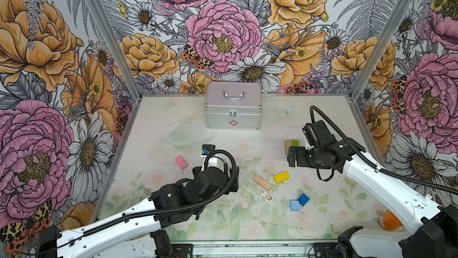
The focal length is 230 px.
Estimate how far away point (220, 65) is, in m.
1.137
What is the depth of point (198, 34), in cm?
100.2
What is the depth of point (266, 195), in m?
0.876
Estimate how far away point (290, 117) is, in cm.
116.2
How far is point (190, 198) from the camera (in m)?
0.537
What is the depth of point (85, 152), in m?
0.853
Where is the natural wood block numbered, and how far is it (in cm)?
(264, 183), 91.3 cm
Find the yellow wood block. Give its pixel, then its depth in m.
(283, 177), 0.936 m
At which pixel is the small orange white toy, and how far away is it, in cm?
(268, 197), 87.0 cm
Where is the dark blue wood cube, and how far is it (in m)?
(303, 199), 0.860 m
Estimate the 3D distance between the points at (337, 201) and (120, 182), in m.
0.877
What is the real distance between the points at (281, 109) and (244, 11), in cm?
50.1
